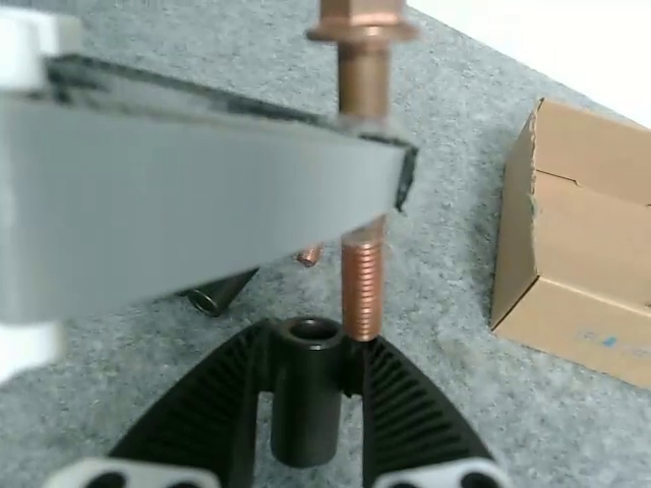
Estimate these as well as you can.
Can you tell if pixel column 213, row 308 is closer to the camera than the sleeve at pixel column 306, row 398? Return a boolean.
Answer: False
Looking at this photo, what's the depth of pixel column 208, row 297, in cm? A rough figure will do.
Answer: About 21 centimeters.
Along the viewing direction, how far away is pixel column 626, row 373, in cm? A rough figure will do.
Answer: About 22 centimeters.
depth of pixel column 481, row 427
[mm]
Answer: About 200 millimeters.
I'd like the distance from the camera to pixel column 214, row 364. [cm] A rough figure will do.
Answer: About 10 centimeters.
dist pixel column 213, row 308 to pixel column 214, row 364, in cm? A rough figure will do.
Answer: About 11 centimeters.
